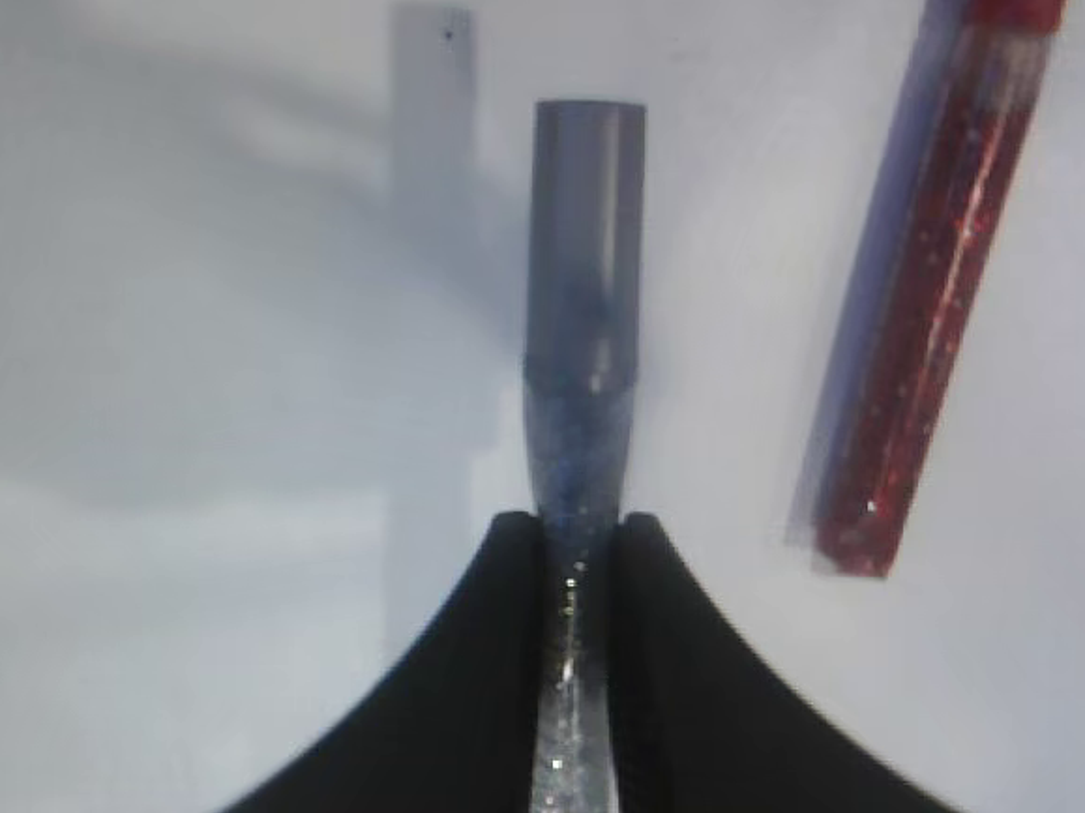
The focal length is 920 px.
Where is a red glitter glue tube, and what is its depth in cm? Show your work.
Pixel: (1014, 10)
Edges: (905, 228), (987, 252)
Span in pixels = √((987 − 905)² + (252 − 228)²) = 85 px
Real span ≈ 1.3 cm
Depth = focal length × real span / span in pixels = 920 × 1.3 / 85 = 14.1 cm
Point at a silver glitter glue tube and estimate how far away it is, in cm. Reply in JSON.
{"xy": [572, 731], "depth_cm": 11.2}
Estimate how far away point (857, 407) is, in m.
0.160
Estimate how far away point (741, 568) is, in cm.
17.4
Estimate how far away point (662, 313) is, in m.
0.155
